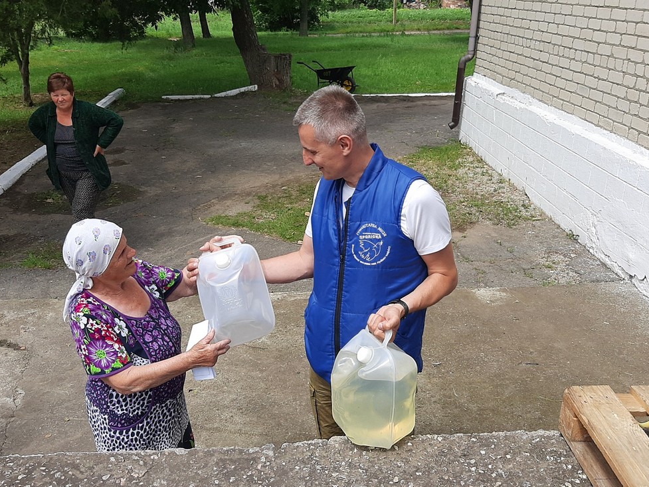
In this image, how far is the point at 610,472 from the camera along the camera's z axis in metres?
2.01

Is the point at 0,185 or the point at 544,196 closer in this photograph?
the point at 544,196

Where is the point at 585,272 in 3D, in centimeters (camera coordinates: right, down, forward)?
(234, 26, 560)

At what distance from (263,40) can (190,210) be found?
2578 cm

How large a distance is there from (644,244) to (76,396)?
4.45m

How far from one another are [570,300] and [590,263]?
891 millimetres

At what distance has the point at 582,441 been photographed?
84.7 inches

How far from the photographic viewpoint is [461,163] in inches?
359

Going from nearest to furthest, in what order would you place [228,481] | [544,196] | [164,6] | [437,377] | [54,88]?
[228,481] → [437,377] → [54,88] → [544,196] → [164,6]

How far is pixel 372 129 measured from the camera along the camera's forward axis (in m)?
11.7

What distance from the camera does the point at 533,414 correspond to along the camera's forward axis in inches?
145

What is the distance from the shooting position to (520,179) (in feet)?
25.7

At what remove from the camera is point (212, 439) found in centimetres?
362

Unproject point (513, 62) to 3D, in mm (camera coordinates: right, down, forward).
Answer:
(2521, -2407, 8337)

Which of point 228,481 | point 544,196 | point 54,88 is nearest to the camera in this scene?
point 228,481

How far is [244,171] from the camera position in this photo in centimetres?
936

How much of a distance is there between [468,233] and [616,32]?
2.34 metres

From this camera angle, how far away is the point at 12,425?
3.80 metres

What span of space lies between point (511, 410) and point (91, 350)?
2541mm

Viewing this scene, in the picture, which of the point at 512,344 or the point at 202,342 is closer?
the point at 202,342

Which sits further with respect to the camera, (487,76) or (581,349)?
(487,76)

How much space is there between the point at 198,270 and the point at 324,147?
0.75 meters

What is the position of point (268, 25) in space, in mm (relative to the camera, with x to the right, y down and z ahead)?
(-3625, -13997, 40303)
